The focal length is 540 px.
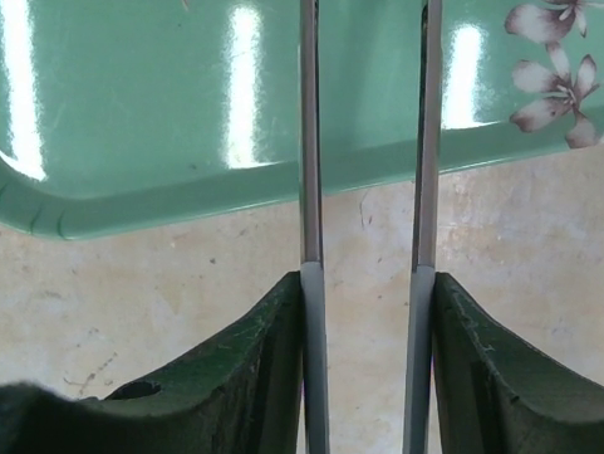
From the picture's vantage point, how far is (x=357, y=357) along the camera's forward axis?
0.253 m

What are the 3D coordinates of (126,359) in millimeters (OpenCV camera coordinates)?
(-77, 59, 259)

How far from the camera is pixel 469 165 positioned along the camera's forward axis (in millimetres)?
198

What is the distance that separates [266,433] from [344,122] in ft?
0.476

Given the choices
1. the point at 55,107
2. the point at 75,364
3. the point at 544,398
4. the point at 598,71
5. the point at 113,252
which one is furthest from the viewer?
the point at 75,364

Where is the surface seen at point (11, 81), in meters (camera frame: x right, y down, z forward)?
(-0.105, -0.054, 0.214)

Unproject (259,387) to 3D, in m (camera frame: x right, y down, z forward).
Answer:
(-0.006, 0.024, 0.083)

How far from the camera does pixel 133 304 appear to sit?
24.9 cm

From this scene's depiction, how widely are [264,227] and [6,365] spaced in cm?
13.2

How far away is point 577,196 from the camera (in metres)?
0.219

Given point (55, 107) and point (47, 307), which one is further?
point (47, 307)

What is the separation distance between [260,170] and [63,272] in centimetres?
9.6

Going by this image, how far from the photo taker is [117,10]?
0.203m

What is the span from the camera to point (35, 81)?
21.4 cm

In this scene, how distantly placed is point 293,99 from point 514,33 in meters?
0.088

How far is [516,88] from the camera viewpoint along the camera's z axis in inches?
7.93

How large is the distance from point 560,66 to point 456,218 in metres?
0.074

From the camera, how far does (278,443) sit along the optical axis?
3.83 inches

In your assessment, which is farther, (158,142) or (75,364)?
(75,364)

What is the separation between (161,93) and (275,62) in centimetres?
4.5

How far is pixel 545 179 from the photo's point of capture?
0.217 meters

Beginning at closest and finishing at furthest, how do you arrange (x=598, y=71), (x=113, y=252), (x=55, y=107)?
1. (x=598, y=71)
2. (x=55, y=107)
3. (x=113, y=252)
